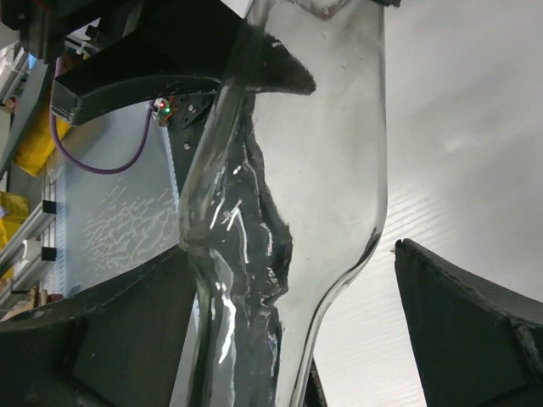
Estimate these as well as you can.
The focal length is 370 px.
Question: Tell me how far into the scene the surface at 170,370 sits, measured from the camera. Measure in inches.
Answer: 4.7 in

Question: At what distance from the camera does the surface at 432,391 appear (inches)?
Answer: 4.2 in

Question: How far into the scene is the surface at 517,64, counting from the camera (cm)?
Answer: 25.7 cm

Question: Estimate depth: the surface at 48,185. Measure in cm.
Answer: 87.5 cm

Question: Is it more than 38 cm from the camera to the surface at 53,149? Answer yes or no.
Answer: yes

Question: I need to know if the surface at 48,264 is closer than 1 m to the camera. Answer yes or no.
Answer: yes

